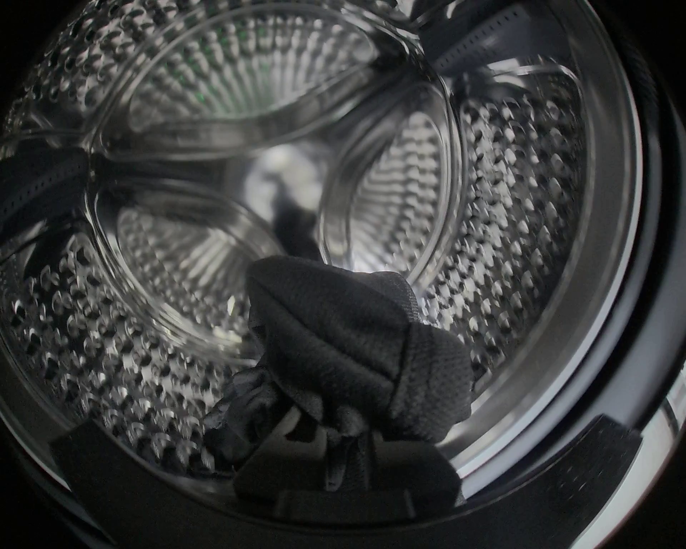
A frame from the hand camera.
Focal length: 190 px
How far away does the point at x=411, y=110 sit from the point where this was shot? Roughly 0.175 m.
